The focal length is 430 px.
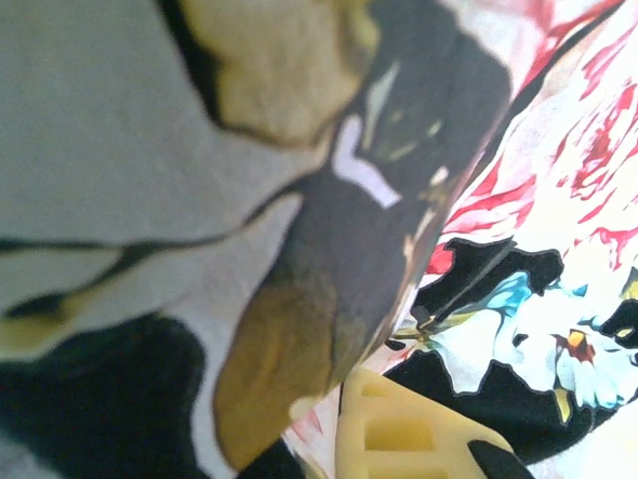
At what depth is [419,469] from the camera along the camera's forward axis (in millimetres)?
68

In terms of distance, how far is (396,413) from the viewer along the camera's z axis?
0.260 feet

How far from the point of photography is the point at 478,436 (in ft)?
0.242

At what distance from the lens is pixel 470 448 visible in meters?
0.072

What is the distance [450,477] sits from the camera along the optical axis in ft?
0.218
